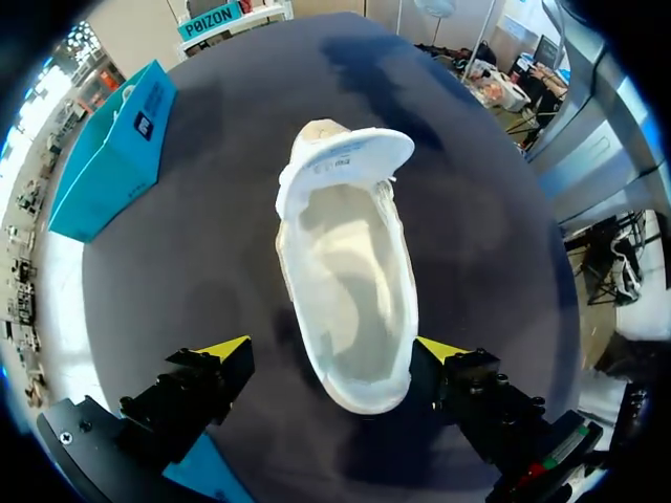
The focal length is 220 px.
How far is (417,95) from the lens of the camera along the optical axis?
11.72 inches

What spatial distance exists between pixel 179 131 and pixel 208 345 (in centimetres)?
39.8

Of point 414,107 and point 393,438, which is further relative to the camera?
point 414,107

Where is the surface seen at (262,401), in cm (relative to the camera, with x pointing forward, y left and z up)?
(20.9, 8.3, -16.9)

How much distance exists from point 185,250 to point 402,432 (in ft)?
1.185

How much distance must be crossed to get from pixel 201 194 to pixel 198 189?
0.013 meters

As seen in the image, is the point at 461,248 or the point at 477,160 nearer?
the point at 461,248

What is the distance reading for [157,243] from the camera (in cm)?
25.8

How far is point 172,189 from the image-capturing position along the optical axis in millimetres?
277

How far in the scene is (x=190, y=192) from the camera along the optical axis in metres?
0.273

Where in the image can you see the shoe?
(352, 304)

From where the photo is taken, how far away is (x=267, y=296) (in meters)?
0.236

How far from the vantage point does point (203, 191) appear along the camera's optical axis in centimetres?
27.1

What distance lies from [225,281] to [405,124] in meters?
0.333

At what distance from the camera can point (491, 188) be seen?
0.254 m

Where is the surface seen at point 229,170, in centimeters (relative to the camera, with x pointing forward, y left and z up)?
(27.6, 15.0, 12.4)

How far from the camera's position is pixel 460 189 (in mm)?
255

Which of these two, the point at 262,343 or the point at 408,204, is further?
the point at 408,204
